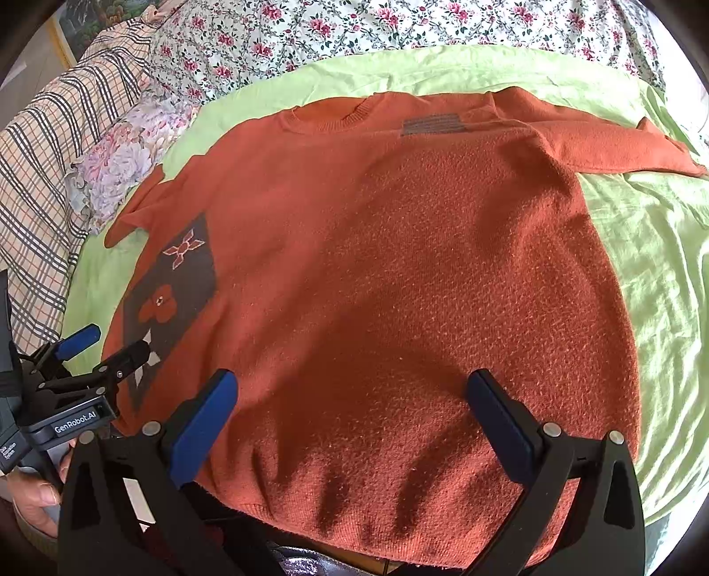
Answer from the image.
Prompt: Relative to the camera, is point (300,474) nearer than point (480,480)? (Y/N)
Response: N

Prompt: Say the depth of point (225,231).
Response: 25.2 cm

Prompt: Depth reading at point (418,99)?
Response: 29.3 cm

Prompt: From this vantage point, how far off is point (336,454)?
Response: 11.3 cm

